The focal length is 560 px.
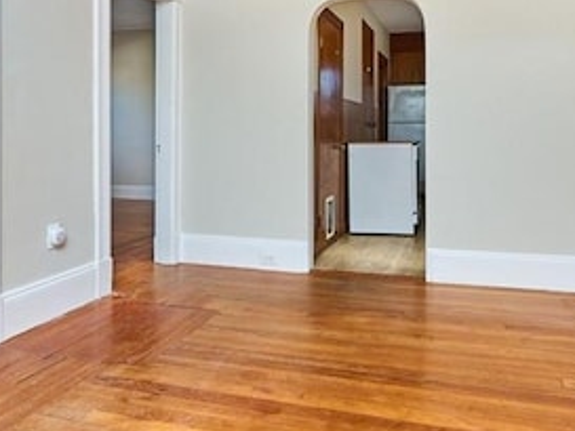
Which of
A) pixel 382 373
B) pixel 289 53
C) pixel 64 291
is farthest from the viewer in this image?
pixel 289 53

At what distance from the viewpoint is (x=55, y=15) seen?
9.45 feet

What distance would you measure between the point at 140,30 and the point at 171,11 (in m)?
4.07

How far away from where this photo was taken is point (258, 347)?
268 centimetres

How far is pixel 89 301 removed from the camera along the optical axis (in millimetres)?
3316

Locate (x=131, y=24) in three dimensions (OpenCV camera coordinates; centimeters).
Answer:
(-212, -264, 742)

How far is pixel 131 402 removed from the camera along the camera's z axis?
2.18 meters

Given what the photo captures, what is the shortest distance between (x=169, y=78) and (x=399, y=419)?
291 centimetres

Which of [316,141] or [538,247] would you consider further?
[316,141]

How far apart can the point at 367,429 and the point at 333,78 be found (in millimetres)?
3314

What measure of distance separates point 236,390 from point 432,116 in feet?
7.13

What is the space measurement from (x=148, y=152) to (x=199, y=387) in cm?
617

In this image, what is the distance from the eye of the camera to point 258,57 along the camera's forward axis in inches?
155

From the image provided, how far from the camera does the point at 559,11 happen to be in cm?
326

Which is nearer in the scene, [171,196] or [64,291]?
[64,291]

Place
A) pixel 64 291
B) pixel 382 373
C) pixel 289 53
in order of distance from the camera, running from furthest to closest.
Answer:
1. pixel 289 53
2. pixel 64 291
3. pixel 382 373

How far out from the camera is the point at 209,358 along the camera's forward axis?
8.42ft

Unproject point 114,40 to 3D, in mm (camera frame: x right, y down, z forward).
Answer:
(-2463, -2525, 7818)

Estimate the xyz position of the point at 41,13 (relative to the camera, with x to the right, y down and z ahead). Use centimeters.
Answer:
(-126, -104, 279)

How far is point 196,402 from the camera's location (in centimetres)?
217

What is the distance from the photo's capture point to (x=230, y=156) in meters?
4.09

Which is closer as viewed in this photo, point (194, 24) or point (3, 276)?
point (3, 276)

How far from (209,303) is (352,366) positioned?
3.67ft
